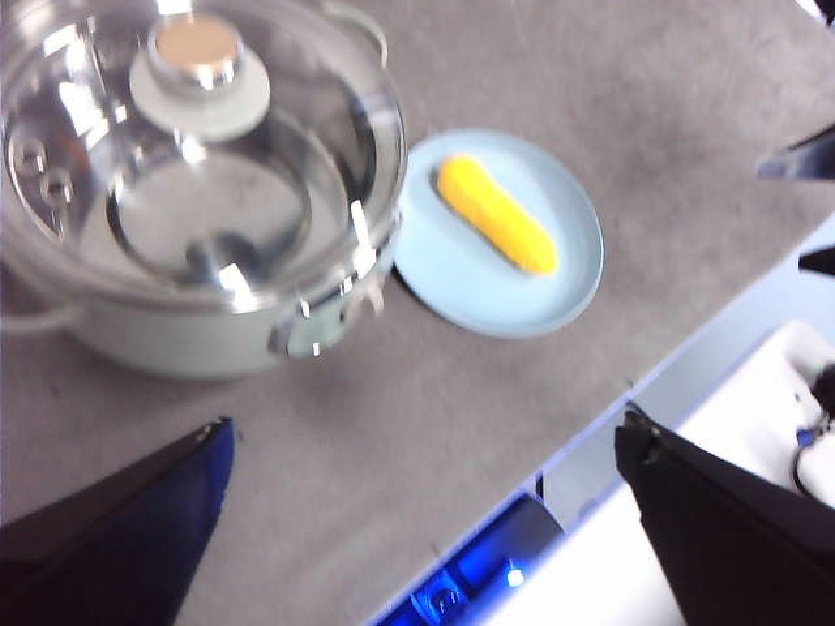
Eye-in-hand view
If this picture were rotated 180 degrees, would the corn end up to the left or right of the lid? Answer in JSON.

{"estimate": "left"}

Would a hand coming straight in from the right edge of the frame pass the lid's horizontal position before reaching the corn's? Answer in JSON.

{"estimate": "no"}

